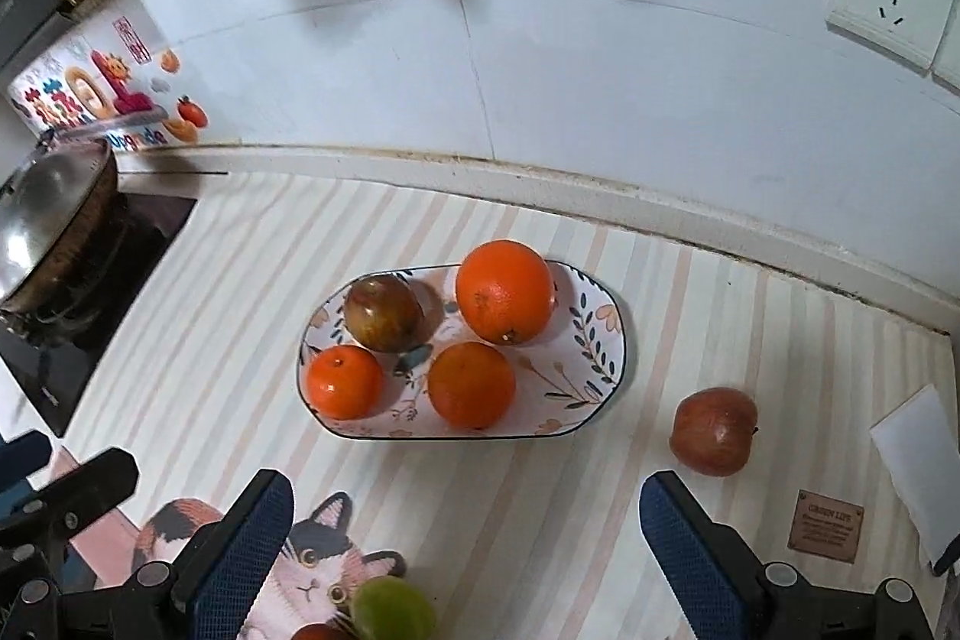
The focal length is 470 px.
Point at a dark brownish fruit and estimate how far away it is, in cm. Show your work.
Pixel: (384, 312)
Opposite edges: (343, 318), (424, 311)
Apparent size = √((424 - 343)² + (318 - 311)²) = 81 px
Physical size ≈ 6.7 cm
Depth = focal length × physical size / apparent size = 470 × 6.7 / 81 = 38.9 cm
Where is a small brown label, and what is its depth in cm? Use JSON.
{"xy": [828, 527], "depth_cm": 27.4}
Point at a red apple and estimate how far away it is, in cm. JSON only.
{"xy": [711, 430], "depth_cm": 28.4}
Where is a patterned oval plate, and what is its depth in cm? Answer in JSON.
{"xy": [601, 347], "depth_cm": 36.7}
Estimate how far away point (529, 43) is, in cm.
31.0
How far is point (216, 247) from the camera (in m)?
0.542
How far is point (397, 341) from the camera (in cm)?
38.1
